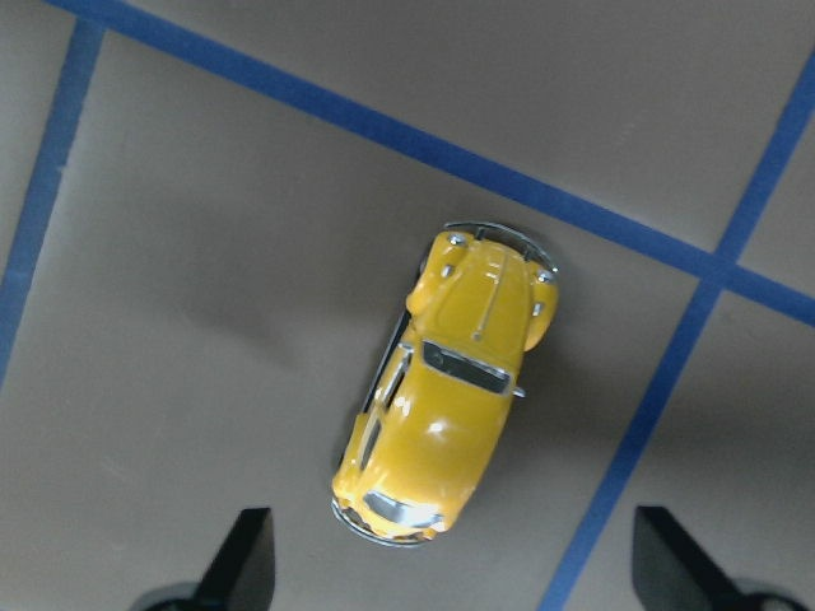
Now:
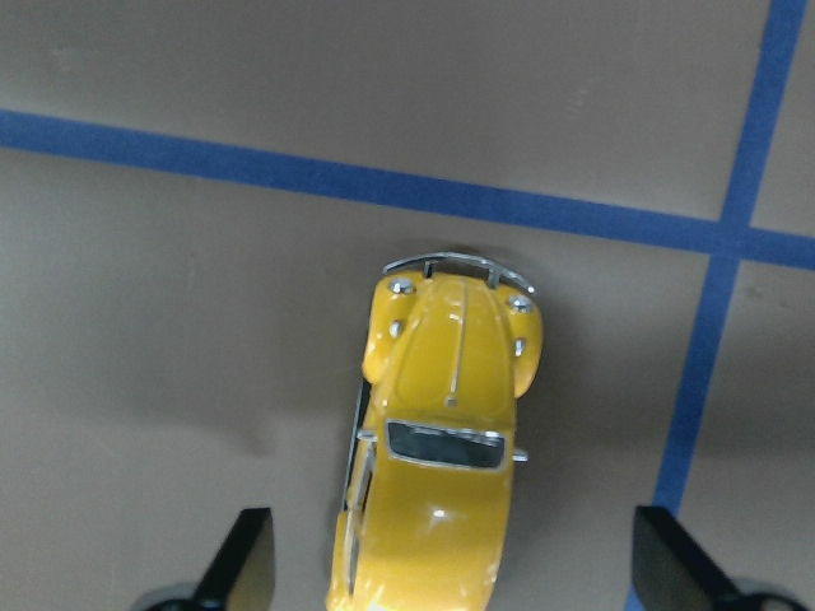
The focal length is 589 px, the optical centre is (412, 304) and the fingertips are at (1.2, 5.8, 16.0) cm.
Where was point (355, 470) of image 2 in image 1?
[386, 375]
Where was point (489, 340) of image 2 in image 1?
[515, 299]
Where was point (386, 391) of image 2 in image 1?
[427, 319]
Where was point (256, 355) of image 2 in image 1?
[324, 272]
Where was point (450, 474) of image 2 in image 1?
[464, 388]
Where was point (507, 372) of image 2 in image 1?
[523, 326]
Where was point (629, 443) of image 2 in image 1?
[600, 415]
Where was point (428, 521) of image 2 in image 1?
[438, 422]
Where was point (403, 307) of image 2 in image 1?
[455, 257]
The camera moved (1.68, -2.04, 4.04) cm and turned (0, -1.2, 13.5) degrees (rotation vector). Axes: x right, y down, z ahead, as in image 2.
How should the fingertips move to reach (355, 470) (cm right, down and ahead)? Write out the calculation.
Same point in image 1: (386, 375)
Lens distortion: small
Without the rotation = (386, 375) rotated by (0, 1.2, -13.5) degrees = (416, 378)
Parallax in y = 378 − 470 = -92 px
Pixels from centre = 378 − 304 = 74 px
Depth = (focal length × move down − pixels from centre × move ahead) / parallax = (589 × (-2.04) − 74 × 4.04) / (-92) = (-1201.56 − 298.96) / (-92) = -1500.52 / (-92) = 16.3 cm
Right of the camera = (x − centre x) × depth / focal length = (355 − 412) × 16.3 / 589 = -1.6 cm
Down from the camera = (y − centre y) × depth / focal length = (470 − 304) × 16.3 / 589 = 4.6 cm
Offset = (right, down, depth) − fingertips = (-1.6, 4.6, 16.3) − (1.2, 5.8, 16.0) = (-2.8, -1.2, 0.3) cm
Would closing now pinch that exact spot? maybe
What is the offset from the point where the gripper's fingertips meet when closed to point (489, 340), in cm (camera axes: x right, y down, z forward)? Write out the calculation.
Same point in image 1: (515, 299)
Lens distortion: small
Without the rotation = (515, 299) rotated by (0, 1.2, -13.5) degrees = (524, 274)
Parallax in y = 274 − 340 = -66 px
Pixels from centre = 274 − 304 = -30 px
Depth = (focal length × move down − pixels from centre × move ahead) / parallax = (589 × (-2.04) − (-30) × 4.04) / (-66) = (-1201.56 − (-121.2)) / (-66) = -1080.36 / (-66) = 16.4 cm
Right of the camera = (x − centre x) × depth / focal length = (489 − 412) × 16.4 / 589 = 2.1 cm
Down from the camera = (y − centre y) × depth / focal length = (340 − 304) × 16.4 / 589 = 1.0 cm
Offset = (right, down, depth) − fingertips = (2.1, 1.0, 16.4) − (1.2, 5.8, 16.0) = (0.9, -4.8, 0.4) cm
Would closing now pinch that exact spot? no
